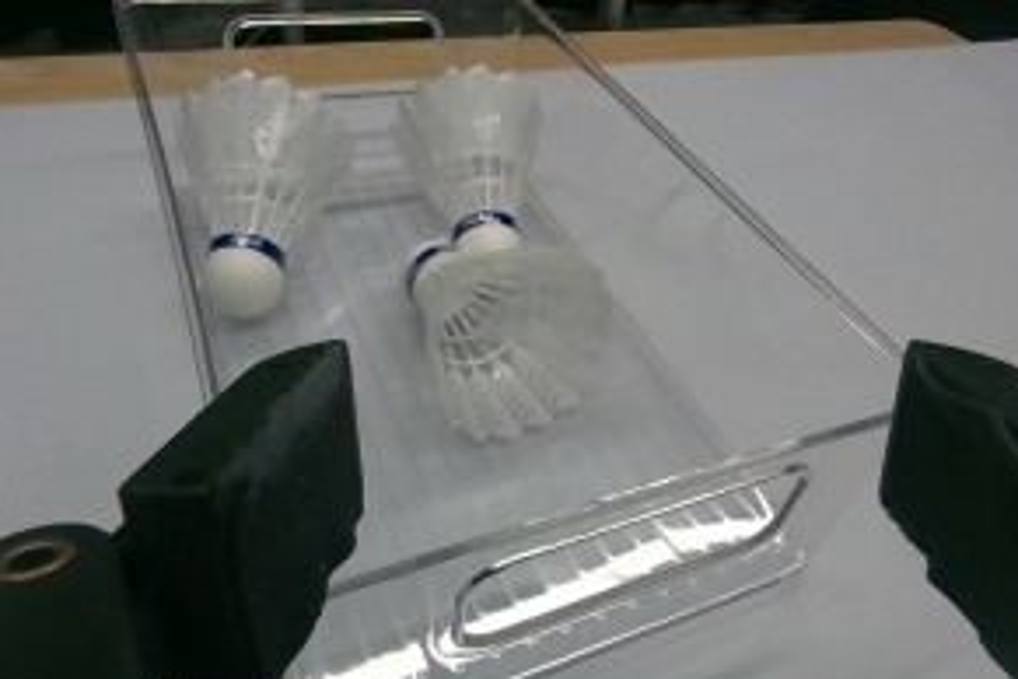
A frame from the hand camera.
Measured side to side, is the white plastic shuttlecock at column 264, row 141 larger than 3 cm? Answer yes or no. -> Yes.
